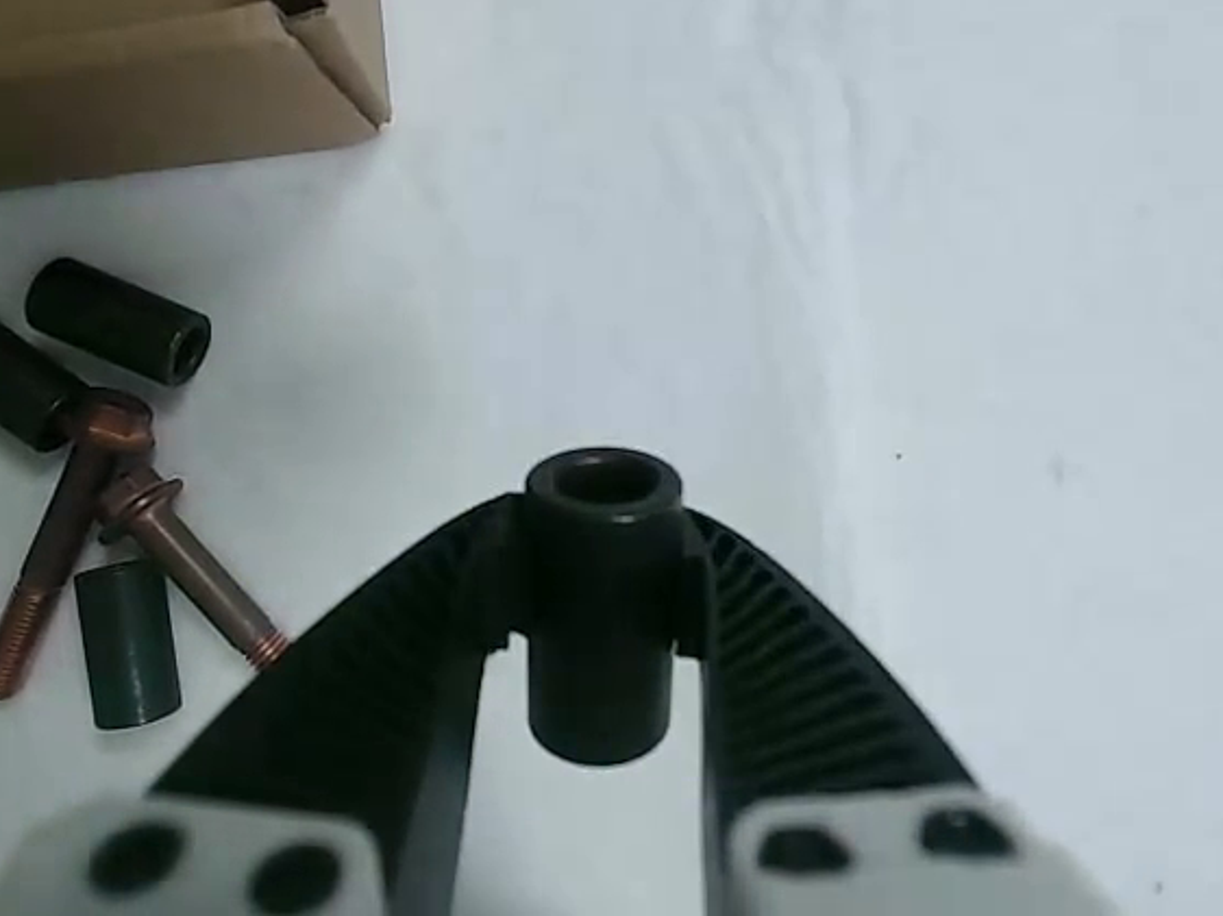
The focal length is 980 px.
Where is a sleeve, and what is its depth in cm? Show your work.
Location: (606, 666)
Edge pixels: (609, 765), (618, 449)
Size in pixels = √((618 - 609)² + (765 - 449)²) = 316 px
True size ≈ 4.4 cm
Depth = focal length · true size / size in pixels = 980 · 4.4 / 316 = 13.6 cm
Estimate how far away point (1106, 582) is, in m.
0.22
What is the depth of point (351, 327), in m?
0.22
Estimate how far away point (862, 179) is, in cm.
21.9
